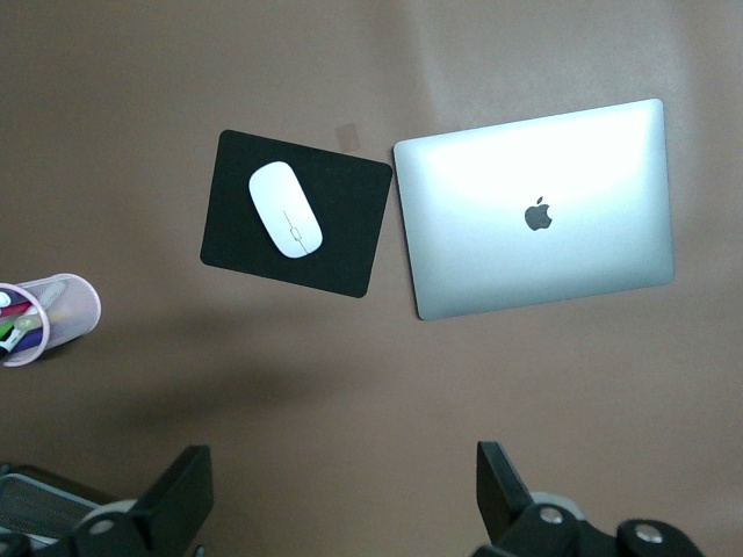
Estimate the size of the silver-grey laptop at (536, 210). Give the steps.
Real size ≈ 30.1 cm
Opposite edges: (405, 231), (668, 190)
Size in pixels = √((668 - 405)² + (231 - 190)²) = 266 px
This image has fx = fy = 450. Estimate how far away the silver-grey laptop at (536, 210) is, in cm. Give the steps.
Depth = focal length · real size / size in pixels = 450 · 30.1 / 266 = 50.9 cm
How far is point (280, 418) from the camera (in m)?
0.574
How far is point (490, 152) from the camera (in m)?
0.505
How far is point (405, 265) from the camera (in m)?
0.536
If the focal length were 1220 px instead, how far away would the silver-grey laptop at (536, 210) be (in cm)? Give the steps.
Depth = focal length · real size / size in pixels = 1220 · 30.1 / 266 = 138.1 cm
